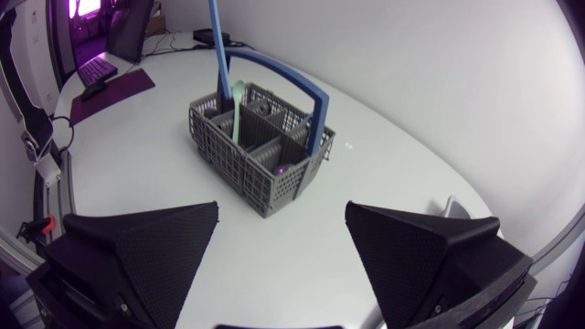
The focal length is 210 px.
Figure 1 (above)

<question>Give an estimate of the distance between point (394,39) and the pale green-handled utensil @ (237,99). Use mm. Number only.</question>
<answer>547</answer>
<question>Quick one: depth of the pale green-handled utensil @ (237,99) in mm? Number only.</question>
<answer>347</answer>
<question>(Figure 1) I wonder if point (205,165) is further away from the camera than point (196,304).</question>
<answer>yes</answer>
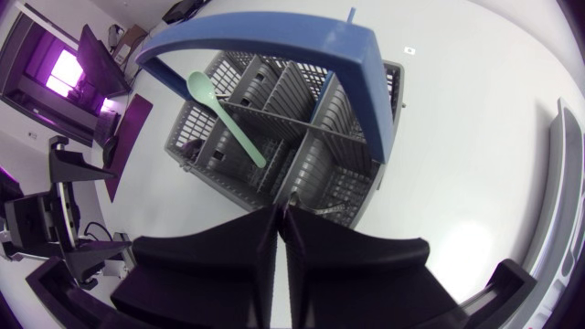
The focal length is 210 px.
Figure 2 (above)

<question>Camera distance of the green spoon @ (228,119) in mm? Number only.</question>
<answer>210</answer>
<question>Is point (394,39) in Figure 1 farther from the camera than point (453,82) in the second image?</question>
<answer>yes</answer>
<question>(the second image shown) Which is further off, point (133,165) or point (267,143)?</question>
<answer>point (133,165)</answer>
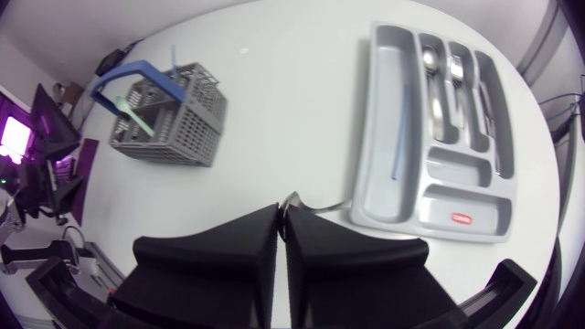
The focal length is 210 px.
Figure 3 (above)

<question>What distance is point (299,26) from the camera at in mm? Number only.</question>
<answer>435</answer>
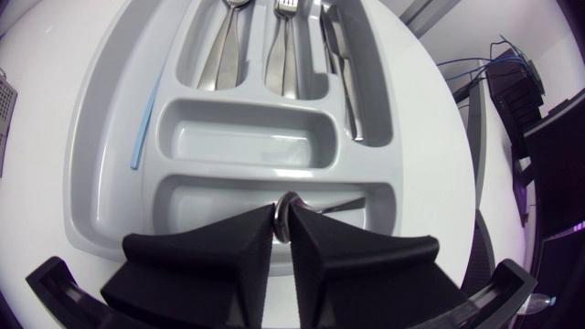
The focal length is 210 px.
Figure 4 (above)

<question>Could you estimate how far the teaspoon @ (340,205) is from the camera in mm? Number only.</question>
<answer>178</answer>
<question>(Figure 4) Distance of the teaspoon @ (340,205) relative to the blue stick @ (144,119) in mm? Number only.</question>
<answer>192</answer>
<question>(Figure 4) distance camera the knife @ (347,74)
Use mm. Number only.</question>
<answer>220</answer>
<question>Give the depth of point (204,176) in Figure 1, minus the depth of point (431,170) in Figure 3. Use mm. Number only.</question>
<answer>124</answer>
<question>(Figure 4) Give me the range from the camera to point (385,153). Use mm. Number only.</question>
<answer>162</answer>
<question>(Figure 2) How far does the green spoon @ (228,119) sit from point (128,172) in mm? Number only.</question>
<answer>481</answer>
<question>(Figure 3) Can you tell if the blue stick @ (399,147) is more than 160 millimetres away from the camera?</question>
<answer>yes</answer>
